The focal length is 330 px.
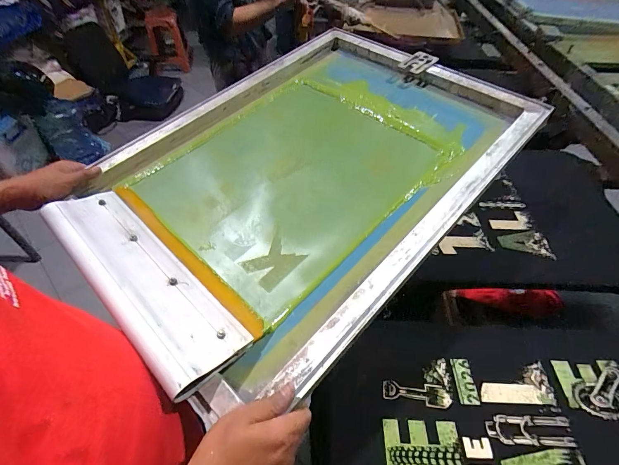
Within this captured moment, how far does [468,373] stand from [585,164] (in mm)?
636

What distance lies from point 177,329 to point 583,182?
0.891 meters

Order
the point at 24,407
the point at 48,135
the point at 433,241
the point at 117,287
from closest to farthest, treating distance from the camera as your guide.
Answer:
1. the point at 24,407
2. the point at 117,287
3. the point at 433,241
4. the point at 48,135

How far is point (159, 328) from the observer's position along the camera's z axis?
14.08 inches

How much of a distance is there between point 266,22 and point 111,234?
3.783 feet

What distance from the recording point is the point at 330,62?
74.9cm

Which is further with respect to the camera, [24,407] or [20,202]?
[20,202]

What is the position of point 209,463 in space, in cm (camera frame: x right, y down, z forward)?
(-8.5, 19.7, 28.0)

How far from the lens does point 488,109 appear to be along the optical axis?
613mm

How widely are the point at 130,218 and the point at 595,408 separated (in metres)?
0.694

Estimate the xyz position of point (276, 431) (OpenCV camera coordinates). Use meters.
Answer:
(-0.030, 0.182, 0.300)

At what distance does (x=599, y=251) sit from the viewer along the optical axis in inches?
26.62

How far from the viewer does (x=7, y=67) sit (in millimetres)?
1834

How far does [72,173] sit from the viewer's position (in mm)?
522

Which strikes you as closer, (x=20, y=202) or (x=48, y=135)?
(x=20, y=202)

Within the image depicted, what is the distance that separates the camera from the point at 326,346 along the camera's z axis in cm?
36.5

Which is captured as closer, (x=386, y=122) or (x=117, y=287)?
(x=117, y=287)

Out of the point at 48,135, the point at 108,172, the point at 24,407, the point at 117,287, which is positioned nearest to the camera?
the point at 24,407

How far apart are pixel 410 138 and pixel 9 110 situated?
7.762 feet

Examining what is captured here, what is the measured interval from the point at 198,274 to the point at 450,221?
0.350m

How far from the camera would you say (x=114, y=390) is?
28.3 cm

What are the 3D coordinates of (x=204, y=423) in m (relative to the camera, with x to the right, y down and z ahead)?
(-0.106, 0.194, 0.334)

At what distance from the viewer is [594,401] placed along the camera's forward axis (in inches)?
17.35
